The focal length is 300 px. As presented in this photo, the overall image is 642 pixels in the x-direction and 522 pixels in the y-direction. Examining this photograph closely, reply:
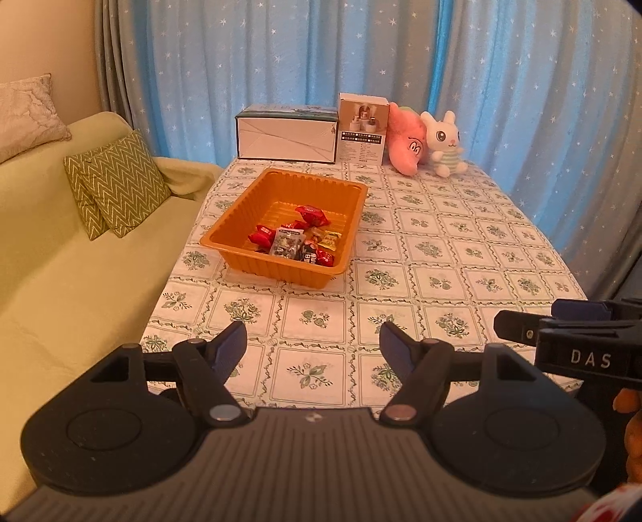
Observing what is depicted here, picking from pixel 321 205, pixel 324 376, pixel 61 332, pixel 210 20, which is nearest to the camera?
pixel 324 376

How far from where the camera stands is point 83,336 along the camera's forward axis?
66.7cm

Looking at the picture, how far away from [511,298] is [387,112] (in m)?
0.550

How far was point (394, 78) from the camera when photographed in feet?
2.830

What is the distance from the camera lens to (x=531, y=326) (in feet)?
0.448

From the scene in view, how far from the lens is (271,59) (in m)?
0.928

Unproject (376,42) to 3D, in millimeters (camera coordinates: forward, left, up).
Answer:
(812, -215, 713)

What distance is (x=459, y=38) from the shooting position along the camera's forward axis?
0.681m

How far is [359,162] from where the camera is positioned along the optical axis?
806 millimetres

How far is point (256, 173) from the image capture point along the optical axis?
2.358ft

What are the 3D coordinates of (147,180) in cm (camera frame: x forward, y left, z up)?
(114.0, 72.1, 31.9)

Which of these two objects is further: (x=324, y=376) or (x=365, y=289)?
(x=365, y=289)

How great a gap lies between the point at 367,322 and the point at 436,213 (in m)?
0.354

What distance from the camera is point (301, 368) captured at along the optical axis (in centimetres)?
33.9

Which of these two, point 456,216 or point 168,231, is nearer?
point 456,216

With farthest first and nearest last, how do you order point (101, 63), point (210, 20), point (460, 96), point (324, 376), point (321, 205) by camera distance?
point (101, 63) > point (210, 20) > point (460, 96) > point (321, 205) > point (324, 376)

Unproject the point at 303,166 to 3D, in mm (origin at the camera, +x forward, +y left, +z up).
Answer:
(770, 26, 230)

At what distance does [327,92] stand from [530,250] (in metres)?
0.874

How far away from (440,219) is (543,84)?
76.1cm

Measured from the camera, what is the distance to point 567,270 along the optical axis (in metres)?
0.491

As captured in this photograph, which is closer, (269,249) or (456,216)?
(269,249)

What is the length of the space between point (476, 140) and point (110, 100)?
1.737 m

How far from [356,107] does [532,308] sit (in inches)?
24.59
